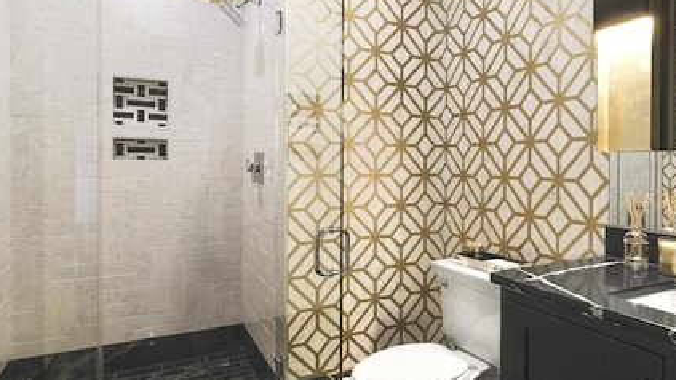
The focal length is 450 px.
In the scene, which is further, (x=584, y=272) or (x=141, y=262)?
(x=141, y=262)

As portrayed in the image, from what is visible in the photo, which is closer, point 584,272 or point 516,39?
point 584,272

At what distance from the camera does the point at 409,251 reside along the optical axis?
8.00 ft

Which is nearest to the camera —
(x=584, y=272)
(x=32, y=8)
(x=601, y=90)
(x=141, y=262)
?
(x=584, y=272)

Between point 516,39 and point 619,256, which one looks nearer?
point 619,256

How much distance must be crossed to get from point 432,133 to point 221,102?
1.10 m

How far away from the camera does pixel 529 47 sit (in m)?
1.93

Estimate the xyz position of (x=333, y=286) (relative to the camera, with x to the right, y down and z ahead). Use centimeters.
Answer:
(-1, 38, 177)

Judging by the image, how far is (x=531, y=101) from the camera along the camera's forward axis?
1.94 metres

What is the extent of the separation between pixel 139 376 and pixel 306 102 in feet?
4.77

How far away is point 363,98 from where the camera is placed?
2.31 meters

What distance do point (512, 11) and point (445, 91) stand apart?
0.57m

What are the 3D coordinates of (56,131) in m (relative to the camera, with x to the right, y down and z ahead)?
(-1.09, -0.23, 1.93)

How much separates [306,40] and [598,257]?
1.35 metres

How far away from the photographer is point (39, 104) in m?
1.89

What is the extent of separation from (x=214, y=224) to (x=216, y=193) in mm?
147

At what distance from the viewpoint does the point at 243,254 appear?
7.31 feet

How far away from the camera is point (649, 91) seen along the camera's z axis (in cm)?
140

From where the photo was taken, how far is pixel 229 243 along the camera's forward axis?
2264 millimetres

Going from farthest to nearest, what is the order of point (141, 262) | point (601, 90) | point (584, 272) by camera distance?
point (141, 262)
point (601, 90)
point (584, 272)

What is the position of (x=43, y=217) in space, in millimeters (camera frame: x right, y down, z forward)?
(-1123, 110, 1909)

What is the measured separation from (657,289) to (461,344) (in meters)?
0.91

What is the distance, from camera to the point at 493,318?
173 centimetres
